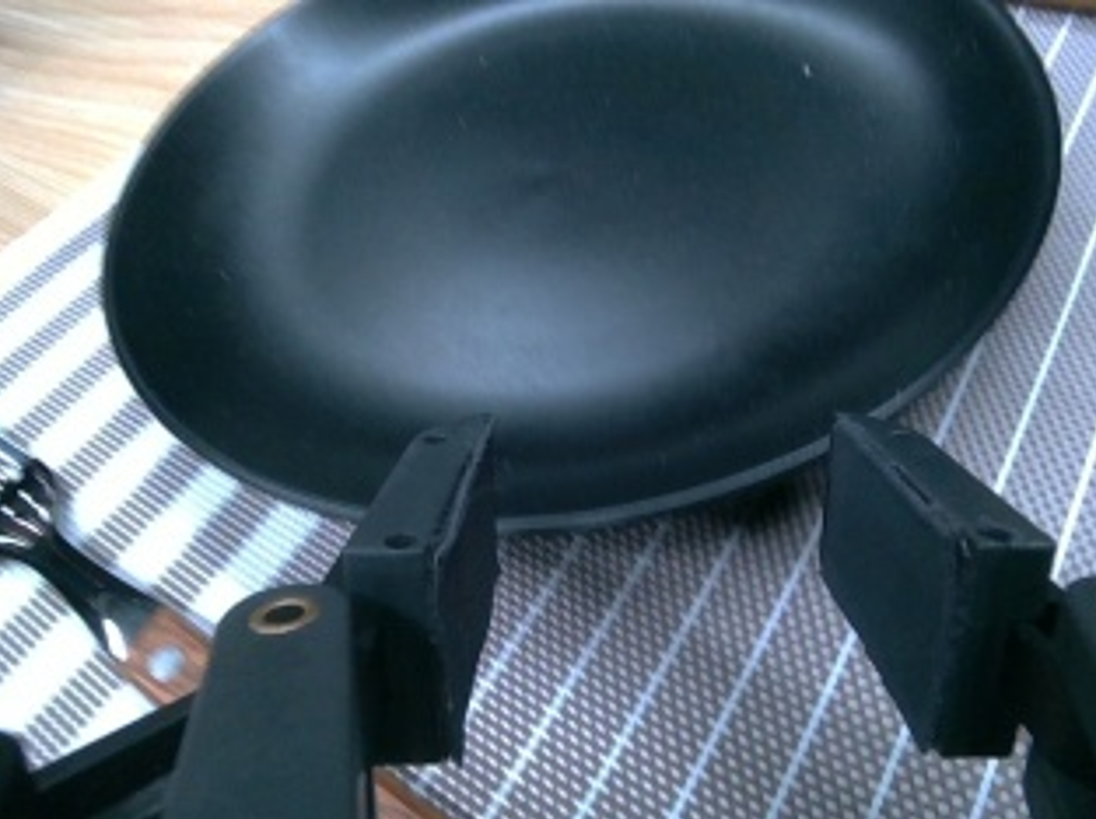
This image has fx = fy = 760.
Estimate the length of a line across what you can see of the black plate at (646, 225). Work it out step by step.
Real size: about 19.4 cm
Opposite edges: (106, 264), (1027, 264)
Apparent size = 1027 - 106 = 921 px
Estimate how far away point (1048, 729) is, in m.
0.066
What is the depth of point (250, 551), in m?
0.159
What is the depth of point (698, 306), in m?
0.172
